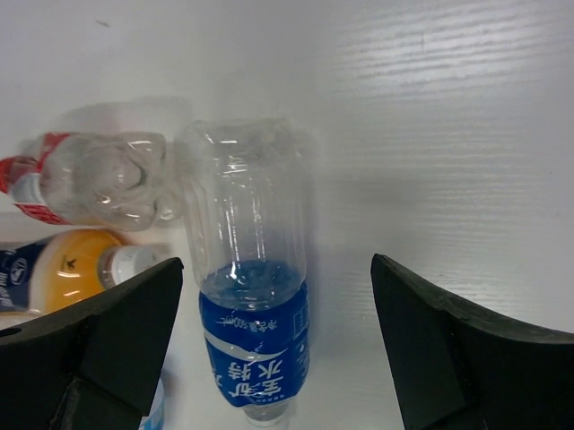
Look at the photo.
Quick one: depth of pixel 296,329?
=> 19.6cm
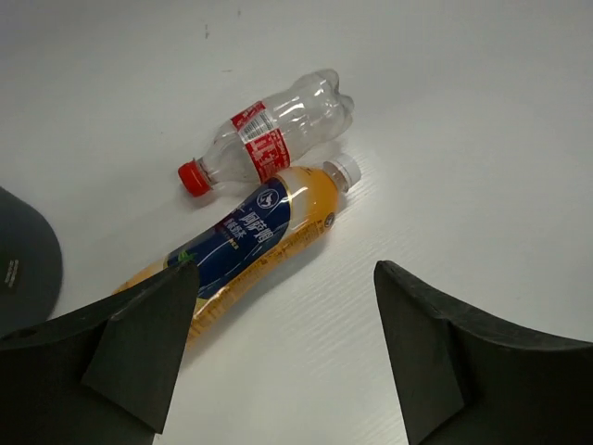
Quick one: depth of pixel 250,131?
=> 28.4cm
